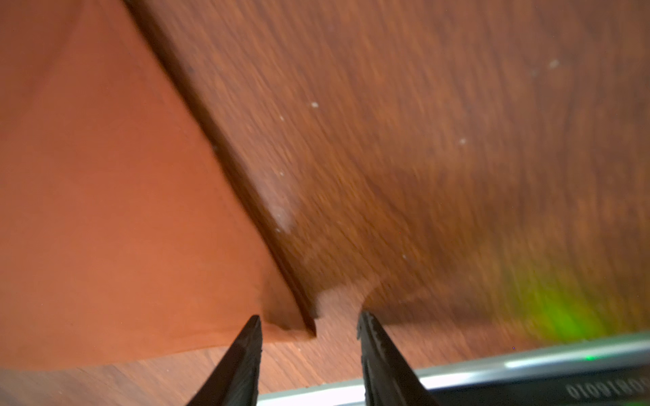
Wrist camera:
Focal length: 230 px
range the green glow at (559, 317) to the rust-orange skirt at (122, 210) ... 17 cm.
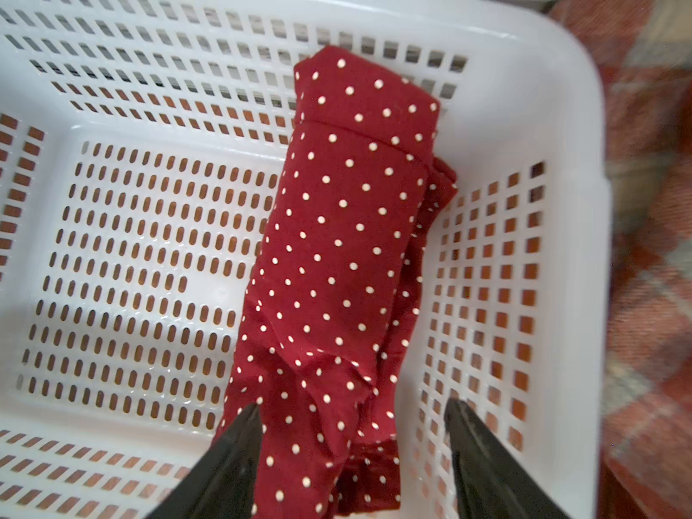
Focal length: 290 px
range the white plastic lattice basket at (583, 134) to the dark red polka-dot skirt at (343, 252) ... 11 cm.
